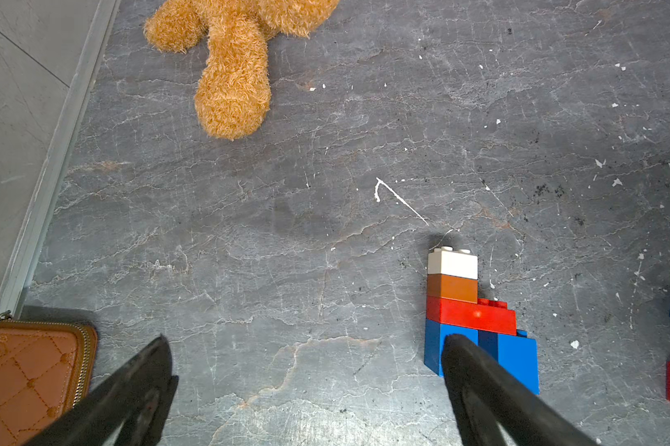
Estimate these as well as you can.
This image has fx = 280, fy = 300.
Operator: is the white brick at (451, 263) on the gripper's right side
1: No
2: Yes
Robot: 2
Operator: Distance and direction, both horizontal and vertical, from the gripper's aim to the brown wallet at (13, 387)?
1: right: 24.5 cm, then up: 14.4 cm
2: right: 24.5 cm, then down: 14.4 cm
3: left: 24.5 cm, then up: 14.4 cm
4: left: 24.5 cm, then down: 14.4 cm
Robot: 4
Operator: Would you say the long red brick at (472, 317) is less than 10 cm from the gripper's fingertips?
1: Yes
2: No
Robot: 2
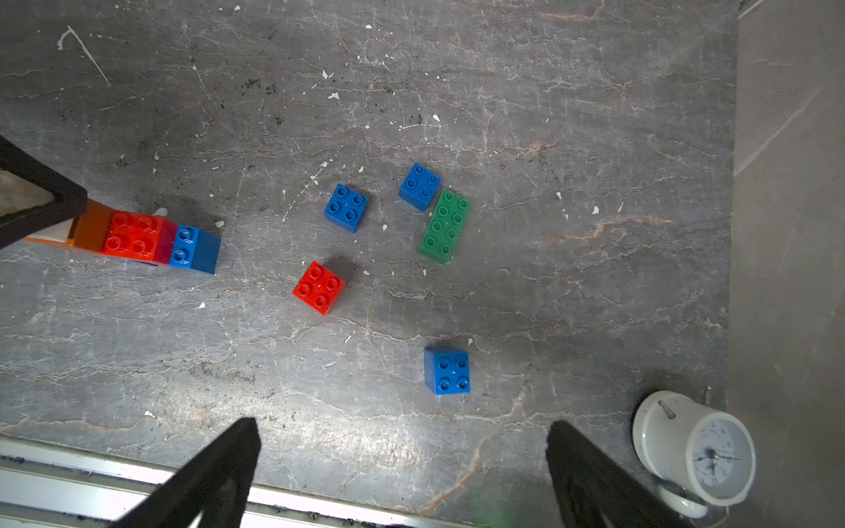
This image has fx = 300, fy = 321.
Operator: is the small white clock at (695, 452) on the gripper's right side
1: Yes
2: No
Robot: 1
Operator: Would you say the red brick at (318, 287) is less than 30 cm from the gripper's fingertips?
1: Yes
2: No
Robot: 1
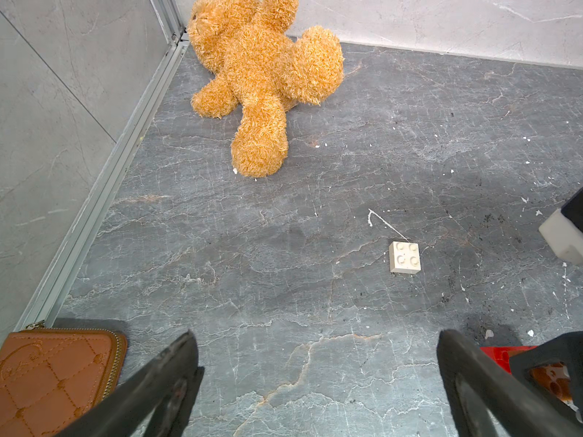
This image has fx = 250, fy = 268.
Operator: is the white brick at (405, 257) on the gripper's right side
1: Yes
2: No
Robot: 1
Operator: Would you say the brown wallet at (42, 380) is less than 50 cm from the gripper's fingertips?
1: Yes
2: No
Robot: 1
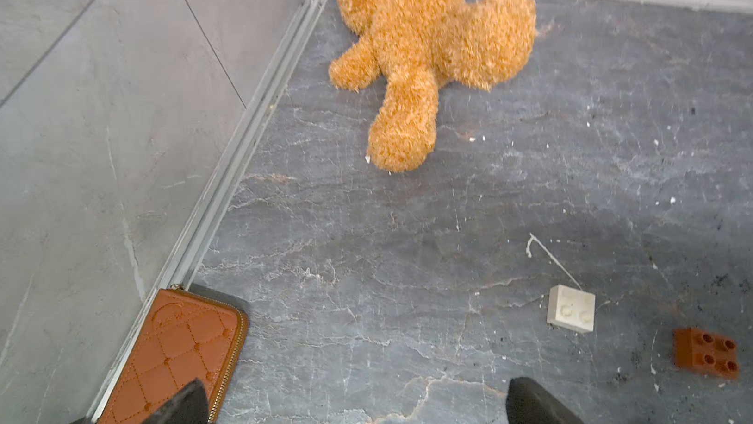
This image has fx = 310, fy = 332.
Operator: is the teddy bear at (426, 48) on the gripper's right side
1: No
2: Yes
Robot: 2
Operator: Would you say the wallet at (177, 356) is less than 62 cm from the gripper's fingertips?
1: No
2: Yes
Robot: 2
